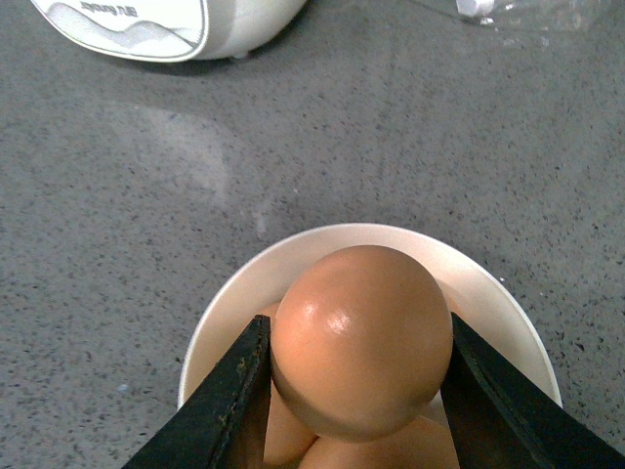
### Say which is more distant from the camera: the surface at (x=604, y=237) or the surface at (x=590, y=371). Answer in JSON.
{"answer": "surface at (x=604, y=237)"}

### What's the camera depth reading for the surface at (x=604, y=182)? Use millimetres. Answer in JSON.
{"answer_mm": 219}

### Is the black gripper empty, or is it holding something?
The gripper is holding something between its fingers.

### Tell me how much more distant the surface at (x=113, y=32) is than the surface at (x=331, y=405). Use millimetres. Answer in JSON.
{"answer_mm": 192}

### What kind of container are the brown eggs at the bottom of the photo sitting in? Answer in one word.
Bowl

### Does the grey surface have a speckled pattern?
Yes, the grey surface is speckled.

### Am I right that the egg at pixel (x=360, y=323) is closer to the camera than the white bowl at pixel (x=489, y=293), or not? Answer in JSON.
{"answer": true}

